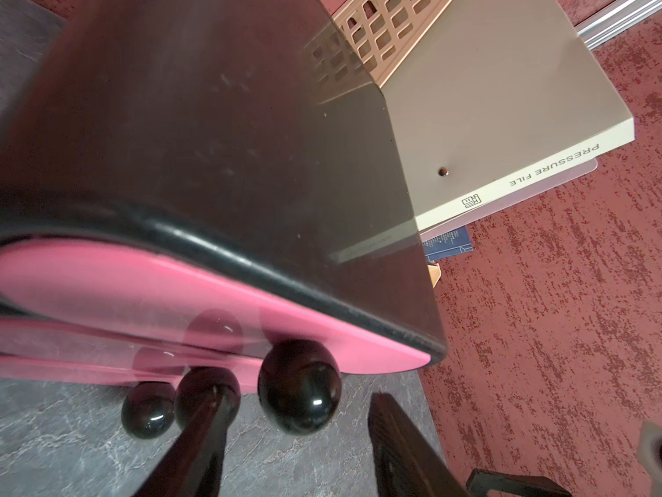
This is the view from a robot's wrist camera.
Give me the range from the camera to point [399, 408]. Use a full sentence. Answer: Point [399, 408] is at a depth of 8.8 cm.
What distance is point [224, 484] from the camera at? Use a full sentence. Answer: As far as I can tell, point [224, 484] is 22.0 cm from the camera.
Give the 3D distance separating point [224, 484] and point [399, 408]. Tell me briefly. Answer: Straight-line distance, point [224, 484] to point [399, 408]: 20.8 cm.
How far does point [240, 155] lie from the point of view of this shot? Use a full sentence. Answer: The depth of point [240, 155] is 7.2 cm.
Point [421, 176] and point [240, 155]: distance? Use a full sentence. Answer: A string stretched from point [421, 176] to point [240, 155] would measure 23.7 cm.
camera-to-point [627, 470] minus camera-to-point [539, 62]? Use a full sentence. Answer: From the camera, point [627, 470] is more distant than point [539, 62] by 24.6 cm.
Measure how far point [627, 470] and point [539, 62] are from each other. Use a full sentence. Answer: The real-world distance between point [627, 470] and point [539, 62] is approximately 56.2 cm.
